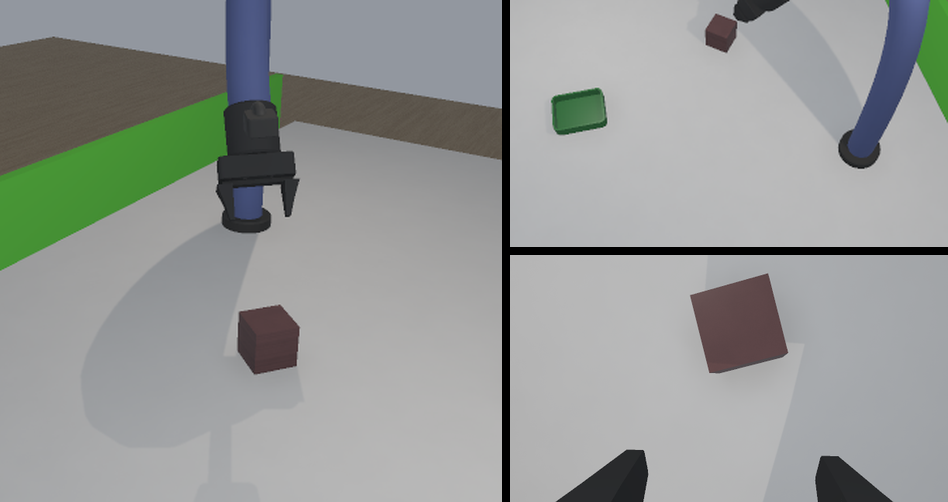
Depth to the cube @ (739,324), please. approximately 0.228 meters
If you measured straight from pixel (877,308) to the cube @ (739,324) with a ruler, what would you get? approximately 0.133 meters
what is distance of pixel (868,311) to the camera approximately 0.276 meters
Find the depth of pixel (612,387). approximately 0.299 meters
Determine the distance from pixel (724,397) to pixel (616,304). approximately 0.134 meters
